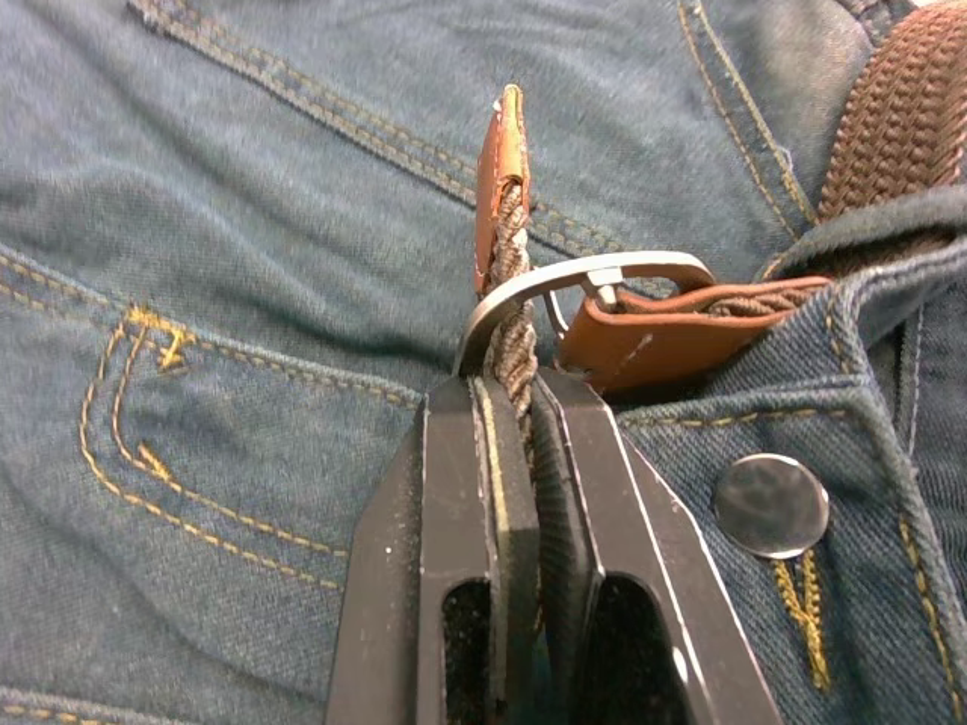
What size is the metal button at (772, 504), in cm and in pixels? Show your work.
Actual span ≈ 1.4 cm
Opposite edges: (750, 549), (795, 460)
Apparent span = sqrt((795 - 750)^2 + (549 - 460)^2) = 100 px
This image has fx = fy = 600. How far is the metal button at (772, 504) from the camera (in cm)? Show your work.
Depth = focal length * actual span / apparent span = 600 * 1.4 / 100 = 8.4 cm
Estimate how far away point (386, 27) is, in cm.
18.9
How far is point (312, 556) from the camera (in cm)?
11.3
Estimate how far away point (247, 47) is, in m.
0.177
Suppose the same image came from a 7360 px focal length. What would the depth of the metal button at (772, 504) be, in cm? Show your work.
Depth = focal length * actual span / apparent span = 7360 * 1.4 / 100 = 103.0 cm
